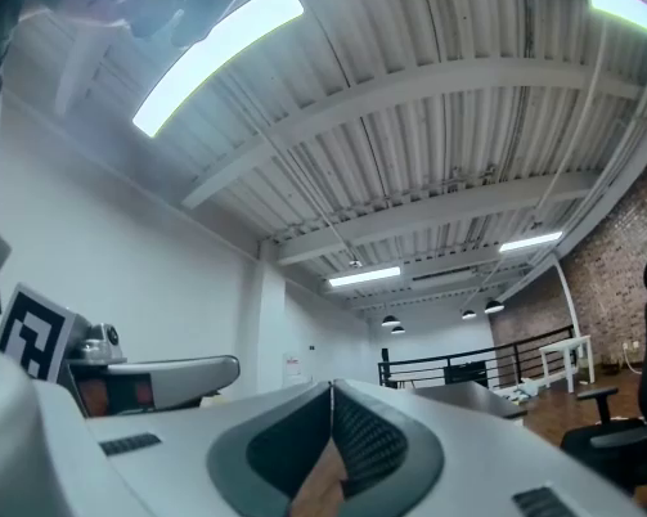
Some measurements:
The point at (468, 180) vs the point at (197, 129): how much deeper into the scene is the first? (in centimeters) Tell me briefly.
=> My estimate is 52 centimeters.
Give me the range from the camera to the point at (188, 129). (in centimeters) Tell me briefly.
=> It's about 151 centimeters away.
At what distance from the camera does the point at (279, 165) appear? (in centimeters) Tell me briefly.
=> 201 centimeters.
